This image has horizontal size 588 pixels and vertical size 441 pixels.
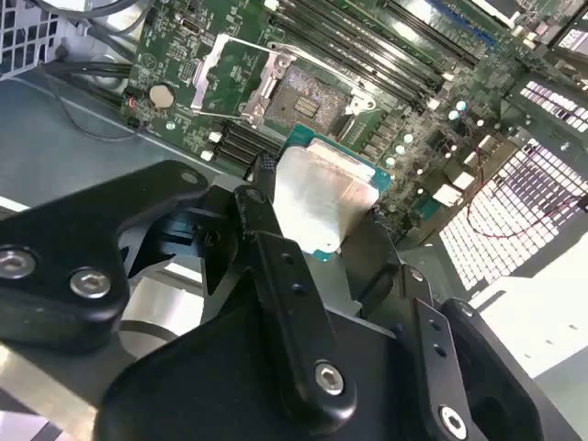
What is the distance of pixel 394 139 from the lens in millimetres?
330

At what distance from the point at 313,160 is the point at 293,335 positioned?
8.3 centimetres

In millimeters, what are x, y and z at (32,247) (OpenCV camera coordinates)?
(-44, 5, 61)

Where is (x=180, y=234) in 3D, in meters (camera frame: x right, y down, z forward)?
(-0.032, 0.004, 0.103)

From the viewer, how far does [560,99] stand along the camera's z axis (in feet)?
0.823

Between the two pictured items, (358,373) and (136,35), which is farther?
(136,35)

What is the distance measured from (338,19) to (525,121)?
17.3 cm

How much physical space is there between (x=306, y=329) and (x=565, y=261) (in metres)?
0.226

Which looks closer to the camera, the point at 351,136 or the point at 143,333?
the point at 351,136

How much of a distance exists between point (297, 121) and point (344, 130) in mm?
43

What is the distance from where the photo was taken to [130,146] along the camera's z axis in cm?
30.9

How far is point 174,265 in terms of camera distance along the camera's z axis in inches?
8.91

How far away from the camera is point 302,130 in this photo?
0.133 metres

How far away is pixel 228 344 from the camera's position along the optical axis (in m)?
0.067

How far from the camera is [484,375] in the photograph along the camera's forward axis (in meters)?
0.094

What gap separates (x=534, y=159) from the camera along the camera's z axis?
0.909ft

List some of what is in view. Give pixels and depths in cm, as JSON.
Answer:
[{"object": "cpu cover", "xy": [226, 79], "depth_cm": 30.3}]
